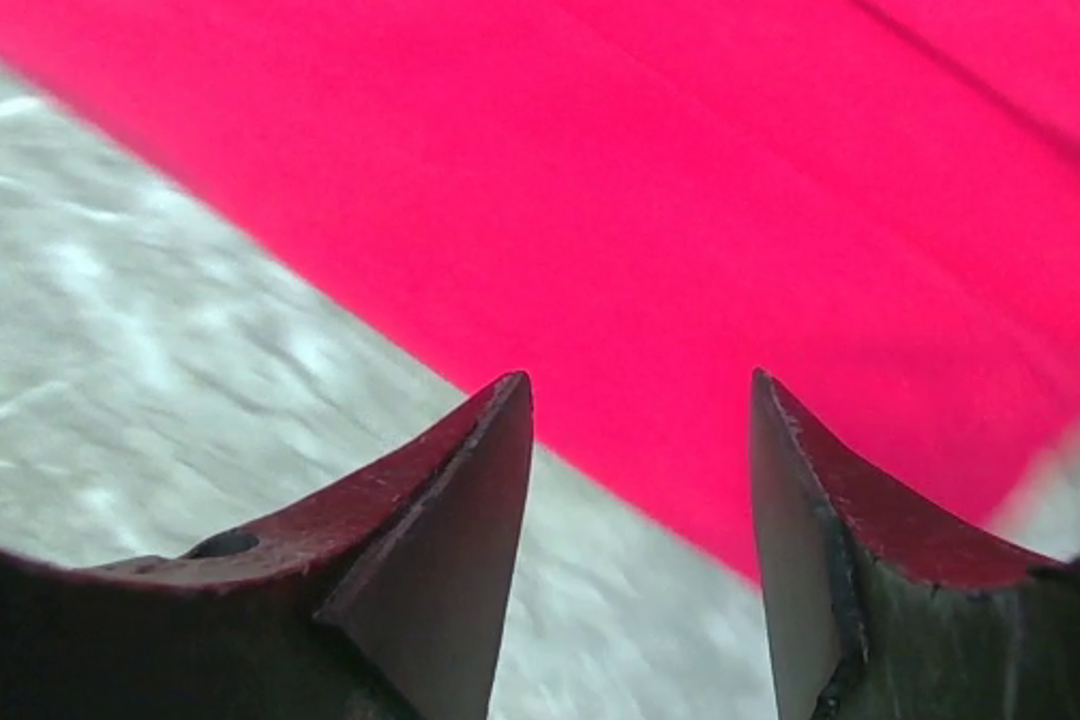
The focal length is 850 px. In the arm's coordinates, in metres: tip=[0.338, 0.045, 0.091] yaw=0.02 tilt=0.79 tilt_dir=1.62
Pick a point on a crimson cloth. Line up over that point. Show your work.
Crimson cloth: at (637, 93)
Spot straight below the gripper: (659, 336)
Gap right in the picture ≈ -0.006 m
Gap up in the picture ≈ 0.063 m
Picture right, in the arm's axes = (cos(yaw), sin(yaw)) = (cos(0.02), sin(0.02)) = (1.000, 0.020)
Picture up, in the arm's axes = (-sin(yaw), cos(yaw)) = (-0.020, 1.000)
Move = gap right × picture right + gap up × picture up = -0.006 × (1.000, 0.020) + 0.063 × (-0.020, 1.000) = (-0.007, 0.063) m
New position = tip + move = (0.338, 0.045) + (-0.007, 0.063) = (0.331, 0.108) m
Distance to move = √((-0.007)² + 0.063²) = 0.063 m
Lined up before the move (within 0.02 m)? 0.063 ≥ 0.02, so no
